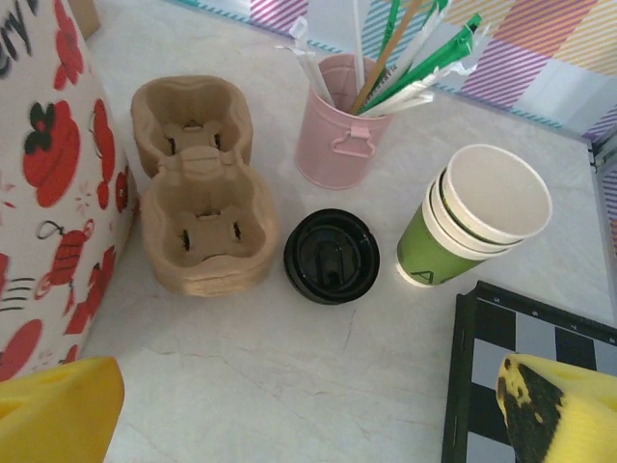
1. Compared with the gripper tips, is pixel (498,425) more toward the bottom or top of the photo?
Bottom.
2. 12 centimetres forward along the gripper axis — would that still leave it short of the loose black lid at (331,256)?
Yes.
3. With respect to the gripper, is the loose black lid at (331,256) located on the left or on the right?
right
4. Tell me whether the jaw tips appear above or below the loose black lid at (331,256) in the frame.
Below.
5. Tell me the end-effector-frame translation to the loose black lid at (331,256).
2.4 centimetres to the right, 11.3 centimetres down, 25.7 centimetres forward.
